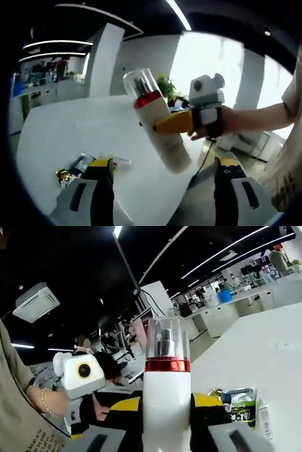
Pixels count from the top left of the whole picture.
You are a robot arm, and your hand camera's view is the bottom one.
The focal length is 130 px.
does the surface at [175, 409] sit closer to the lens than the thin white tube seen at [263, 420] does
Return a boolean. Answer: true
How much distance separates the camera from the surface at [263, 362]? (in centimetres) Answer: 32.3cm or so.
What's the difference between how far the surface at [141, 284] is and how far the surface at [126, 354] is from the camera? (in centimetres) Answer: Around 320.9cm, I think.
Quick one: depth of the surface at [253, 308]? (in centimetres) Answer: Approximately 268.5cm.
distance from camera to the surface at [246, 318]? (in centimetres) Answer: It's about 82.8cm away.
